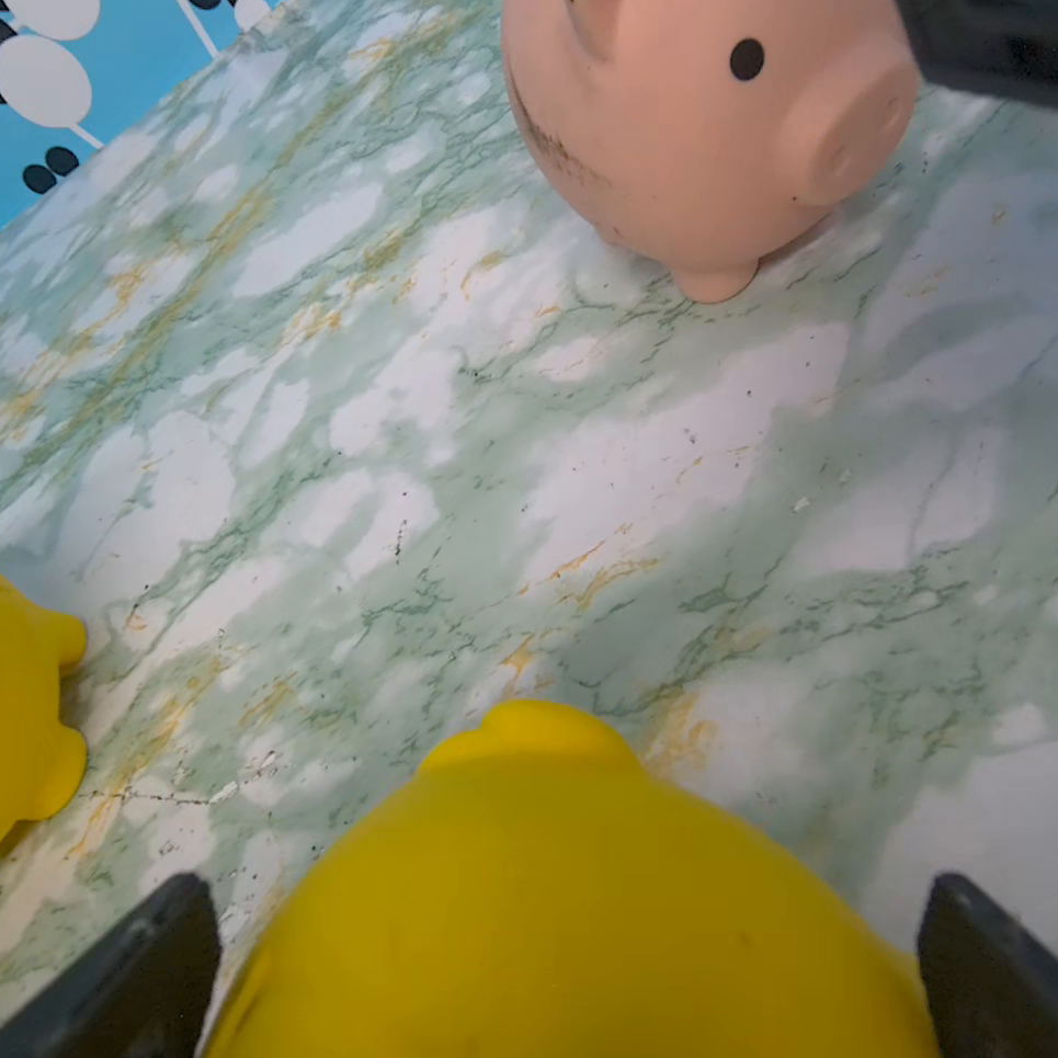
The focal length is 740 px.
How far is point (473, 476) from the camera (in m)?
0.23
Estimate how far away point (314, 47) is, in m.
0.40
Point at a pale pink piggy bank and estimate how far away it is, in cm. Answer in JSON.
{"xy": [710, 77], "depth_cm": 16.1}
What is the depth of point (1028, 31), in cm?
6.8
